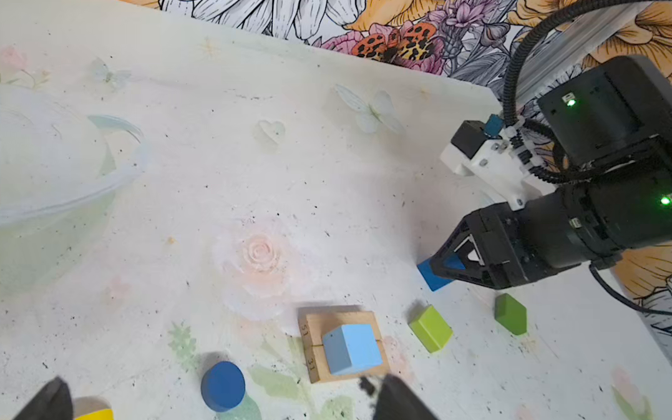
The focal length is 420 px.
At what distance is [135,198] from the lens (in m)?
0.347

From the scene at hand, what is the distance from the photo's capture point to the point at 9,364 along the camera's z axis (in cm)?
24.2

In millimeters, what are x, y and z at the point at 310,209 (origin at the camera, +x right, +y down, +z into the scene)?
(-31, -2, 464)

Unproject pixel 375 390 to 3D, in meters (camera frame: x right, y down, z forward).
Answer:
(0.028, 0.145, 0.404)

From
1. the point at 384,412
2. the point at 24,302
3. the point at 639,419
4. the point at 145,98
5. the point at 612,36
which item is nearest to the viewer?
the point at 384,412

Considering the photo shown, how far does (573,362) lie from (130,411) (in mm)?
497

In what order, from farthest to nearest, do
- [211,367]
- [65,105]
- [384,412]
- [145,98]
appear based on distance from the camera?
[145,98] → [65,105] → [211,367] → [384,412]

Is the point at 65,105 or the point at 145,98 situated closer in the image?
the point at 65,105

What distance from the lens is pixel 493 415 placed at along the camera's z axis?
47.0 cm

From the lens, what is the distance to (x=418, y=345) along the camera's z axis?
0.458 meters

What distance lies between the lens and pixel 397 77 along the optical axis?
718 millimetres

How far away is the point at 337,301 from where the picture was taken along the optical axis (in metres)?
0.426

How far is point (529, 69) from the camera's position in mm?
891

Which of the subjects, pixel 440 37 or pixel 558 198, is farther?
pixel 440 37

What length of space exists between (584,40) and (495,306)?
0.529 m

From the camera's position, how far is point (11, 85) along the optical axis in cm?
32.2

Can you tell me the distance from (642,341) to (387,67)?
18.81 inches

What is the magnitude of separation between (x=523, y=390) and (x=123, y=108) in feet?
1.600

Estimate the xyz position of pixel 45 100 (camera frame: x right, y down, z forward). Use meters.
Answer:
(-0.271, -0.095, 0.336)

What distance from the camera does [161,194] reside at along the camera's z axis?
0.365 metres

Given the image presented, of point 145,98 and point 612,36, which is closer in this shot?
point 145,98

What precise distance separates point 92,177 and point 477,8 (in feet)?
2.080

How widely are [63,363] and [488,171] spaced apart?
15.66 inches
